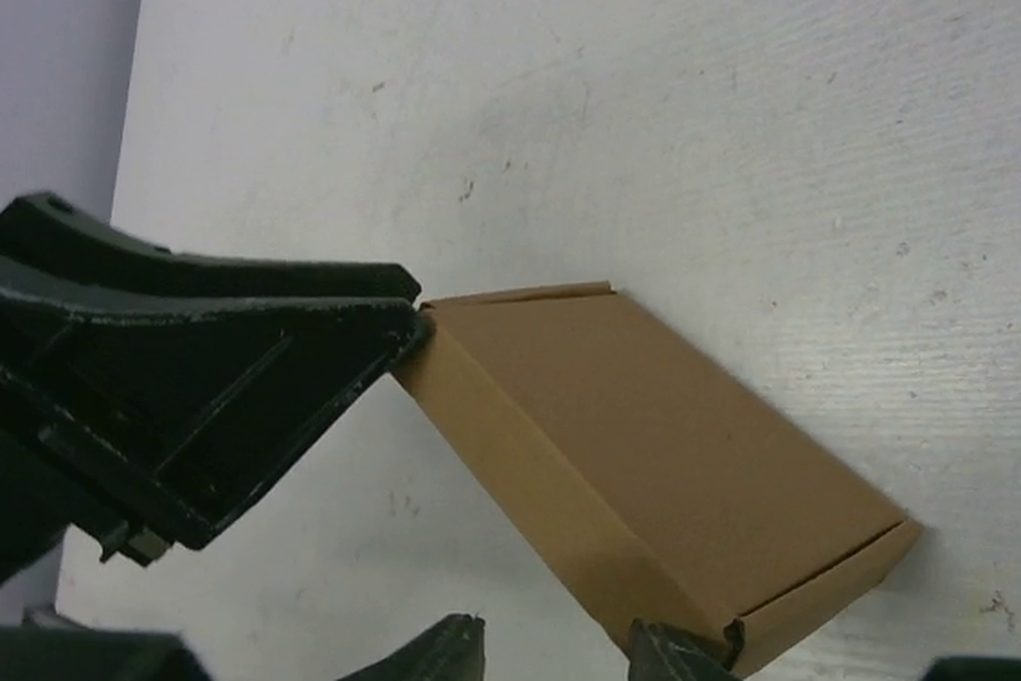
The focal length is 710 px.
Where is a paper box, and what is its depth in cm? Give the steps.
Position in the image: (659, 453)
Edges: (427, 318), (820, 624)
Size in pixels = sqrt((820 - 427)**2 + (624 - 318)**2) = 498 px
True size ~ 12.8 cm
Distance = focal length * true size / size in pixels = 710 * 12.8 / 498 = 18.2 cm
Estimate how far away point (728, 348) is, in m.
0.233
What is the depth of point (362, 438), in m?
0.351
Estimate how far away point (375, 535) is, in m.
0.335
